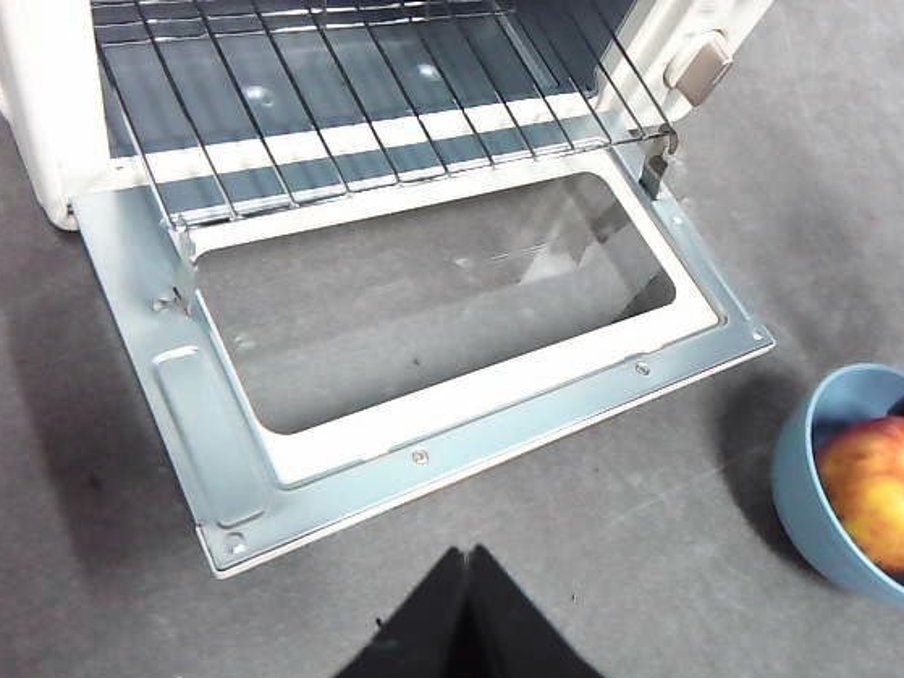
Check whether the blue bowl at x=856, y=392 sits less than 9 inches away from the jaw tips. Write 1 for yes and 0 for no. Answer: 0
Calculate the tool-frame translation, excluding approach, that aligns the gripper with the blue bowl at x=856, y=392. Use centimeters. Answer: It's 20.8 centimeters to the right and 7.0 centimeters down in the gripper's frame.
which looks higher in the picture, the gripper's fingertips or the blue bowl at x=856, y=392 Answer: The blue bowl at x=856, y=392 is higher in the picture.
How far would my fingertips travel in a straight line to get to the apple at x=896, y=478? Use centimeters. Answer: Around 30.1 centimeters, I'd say.
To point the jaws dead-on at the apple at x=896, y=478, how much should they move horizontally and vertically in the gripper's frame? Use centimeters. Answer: The in-plane displacement from the gripper axis to the apple at x=896, y=478 amounts to 20.0 centimeters to the right and 9.0 centimeters down.
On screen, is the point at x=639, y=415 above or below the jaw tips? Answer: In the picture, the point at x=639, y=415 is above the jaw tips.
